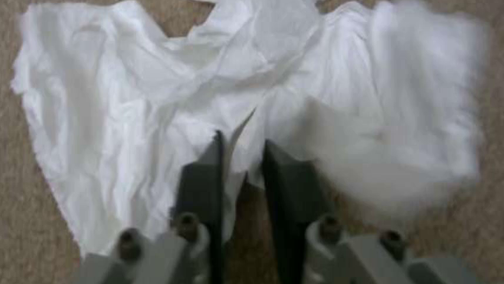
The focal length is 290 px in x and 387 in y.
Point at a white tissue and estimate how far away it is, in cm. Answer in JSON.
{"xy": [132, 115], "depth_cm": 12.9}
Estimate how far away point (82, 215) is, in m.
0.12
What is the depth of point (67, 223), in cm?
12.7
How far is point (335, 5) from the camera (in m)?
0.14
